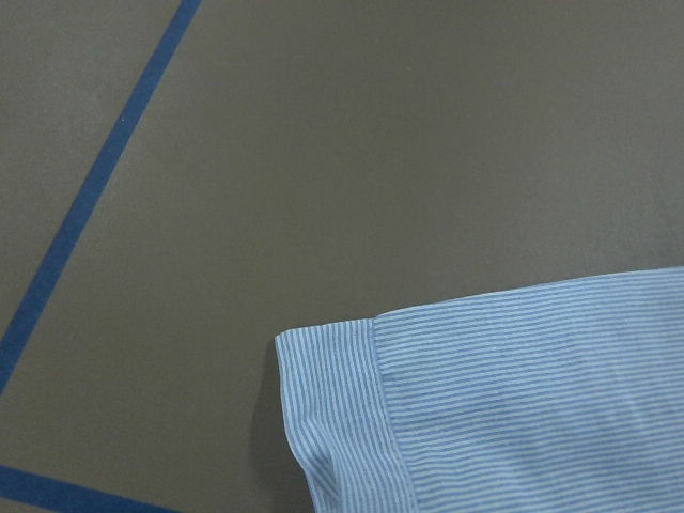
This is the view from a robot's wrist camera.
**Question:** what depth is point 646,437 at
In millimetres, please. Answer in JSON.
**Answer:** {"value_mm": 213}

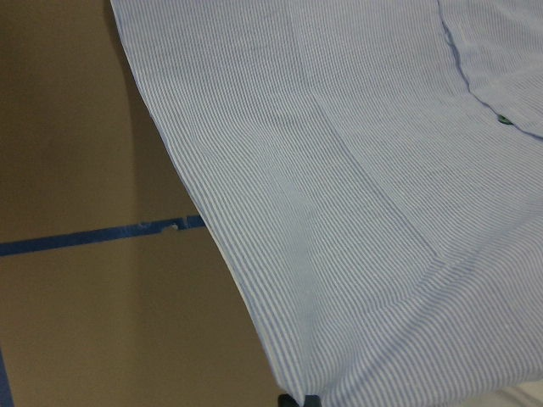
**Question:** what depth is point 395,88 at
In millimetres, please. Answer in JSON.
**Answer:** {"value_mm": 326}

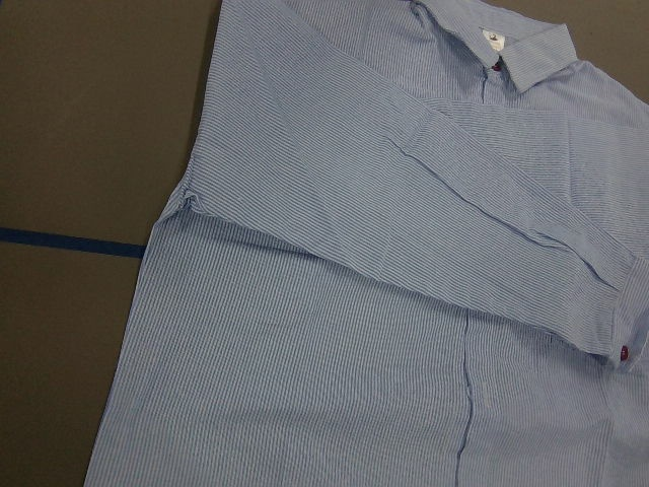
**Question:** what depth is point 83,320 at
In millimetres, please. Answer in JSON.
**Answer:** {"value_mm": 331}

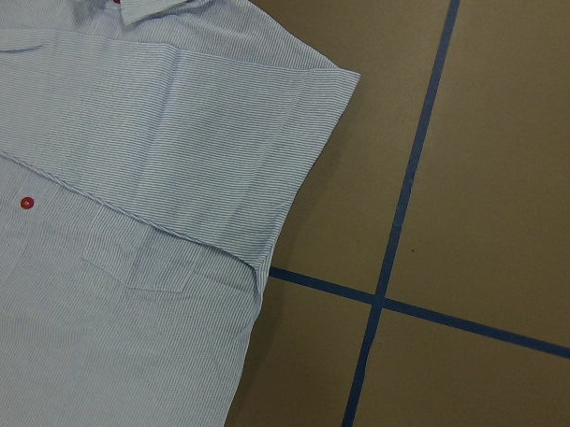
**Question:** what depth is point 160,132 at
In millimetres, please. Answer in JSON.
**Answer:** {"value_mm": 446}

